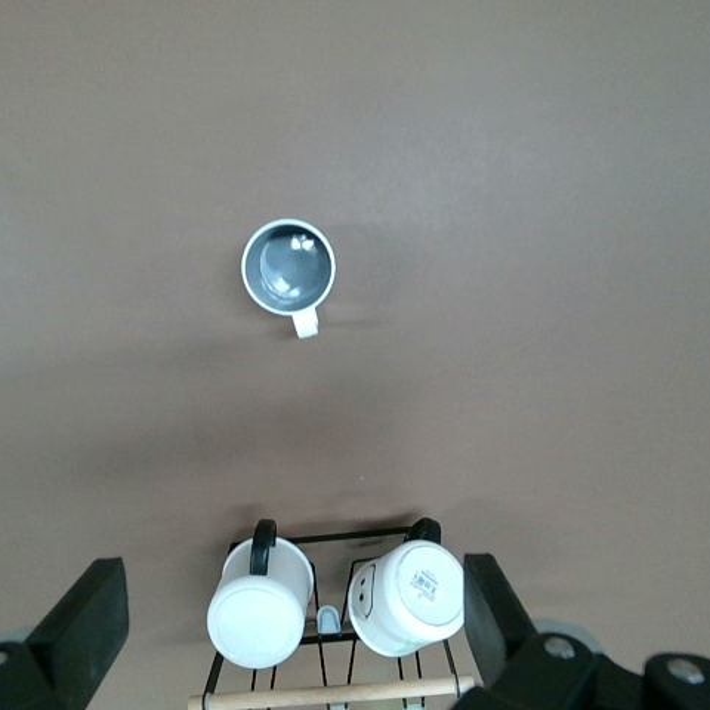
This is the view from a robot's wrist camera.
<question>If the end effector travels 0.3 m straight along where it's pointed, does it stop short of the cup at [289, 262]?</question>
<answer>Yes</answer>
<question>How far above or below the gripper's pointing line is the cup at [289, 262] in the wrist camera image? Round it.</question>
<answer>Up by 0.11 m</answer>
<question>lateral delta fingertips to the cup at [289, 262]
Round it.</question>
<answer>Left by 0.03 m</answer>
